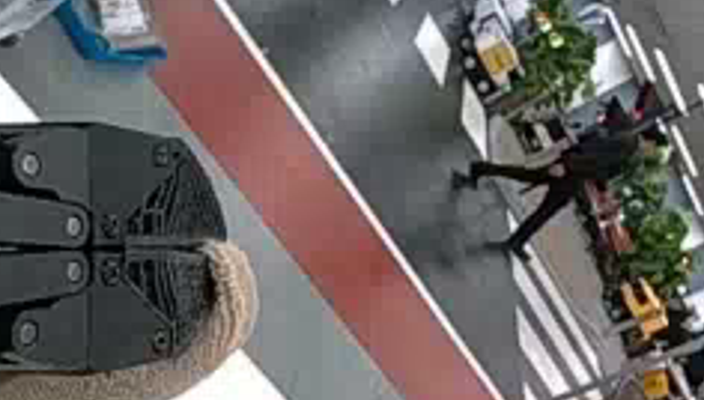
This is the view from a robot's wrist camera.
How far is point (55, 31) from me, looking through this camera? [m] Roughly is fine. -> ~1.94 m
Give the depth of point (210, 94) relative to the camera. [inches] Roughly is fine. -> ~99 in
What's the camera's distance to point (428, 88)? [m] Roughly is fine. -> ~6.08 m
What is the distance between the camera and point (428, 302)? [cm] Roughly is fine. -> ~337 cm
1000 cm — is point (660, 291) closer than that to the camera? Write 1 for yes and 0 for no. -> 1
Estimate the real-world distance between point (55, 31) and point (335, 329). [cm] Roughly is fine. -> ~130 cm
